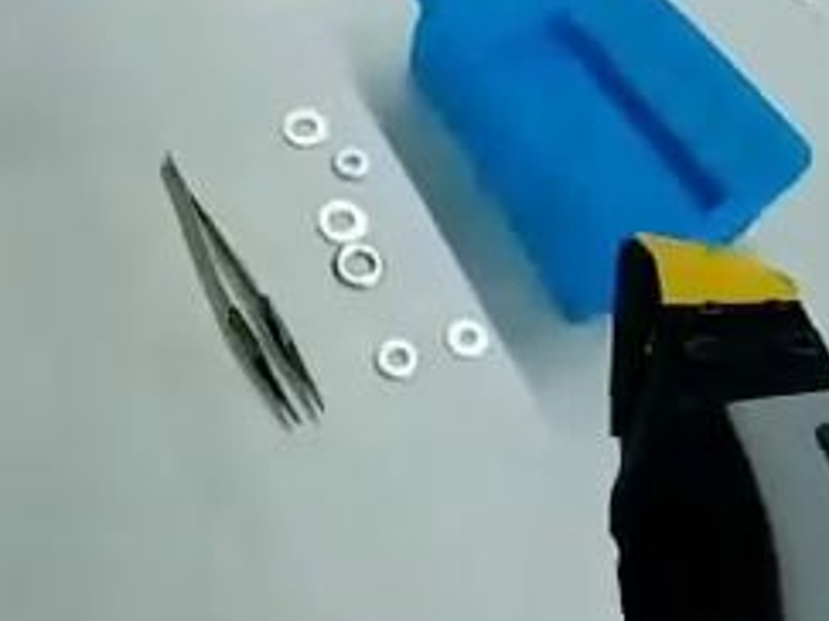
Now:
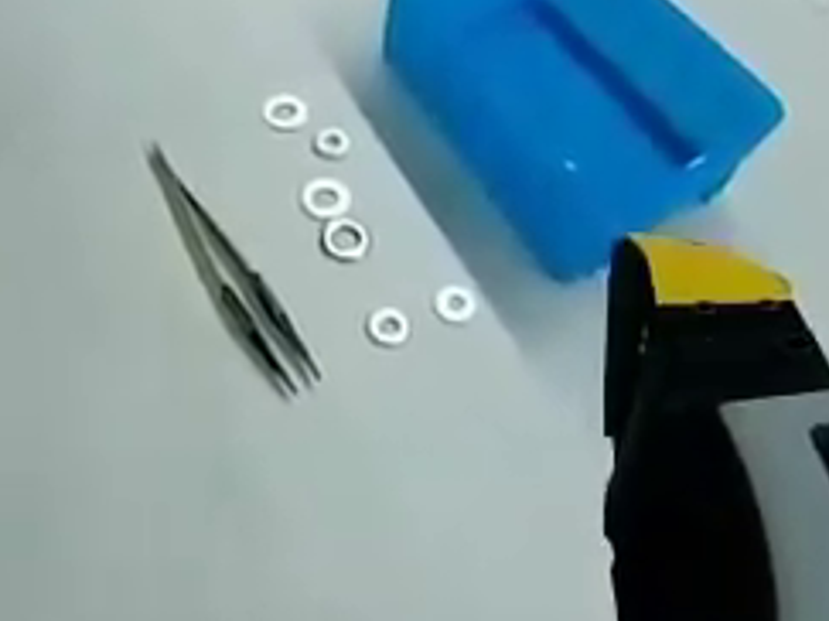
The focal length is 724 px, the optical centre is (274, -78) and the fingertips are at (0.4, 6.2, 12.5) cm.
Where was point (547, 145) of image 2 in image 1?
[572, 178]
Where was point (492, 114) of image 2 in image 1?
[519, 142]
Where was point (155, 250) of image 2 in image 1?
[163, 266]
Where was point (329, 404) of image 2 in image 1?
[333, 435]
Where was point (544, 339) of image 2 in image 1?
[555, 379]
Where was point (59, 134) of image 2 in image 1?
[72, 139]
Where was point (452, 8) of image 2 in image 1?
[482, 30]
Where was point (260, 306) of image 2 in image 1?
[267, 331]
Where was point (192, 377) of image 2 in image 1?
[196, 398]
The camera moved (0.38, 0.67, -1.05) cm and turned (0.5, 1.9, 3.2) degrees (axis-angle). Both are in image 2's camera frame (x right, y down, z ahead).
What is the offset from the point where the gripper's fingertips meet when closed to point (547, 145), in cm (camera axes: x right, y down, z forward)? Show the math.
In image 1: (572, 178)
Lens distortion: too large to triangulate
Depth ≈ 23.9 cm
Right of the camera ≈ 9.8 cm
Down from the camera ≈ 8.0 cm
From the fingertips = (right, down, depth) − fingertips = (9.8, 8.0, 23.9) − (0.4, 6.2, 12.5) = (9.4, 1.8, 11.4) cm
Is that point where the fingertips would close? no
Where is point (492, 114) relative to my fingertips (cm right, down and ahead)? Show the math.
In image 1: (519, 142)
Lens distortion: too large to triangulate
Depth ≈ 26.9 cm
Right of the camera ≈ 8.6 cm
Down from the camera ≈ 7.6 cm
From the fingertips = (right, down, depth) − fingertips = (8.6, 7.6, 26.9) − (0.4, 6.2, 12.5) = (8.2, 1.4, 14.4) cm
Is that point where the fingertips would close? no
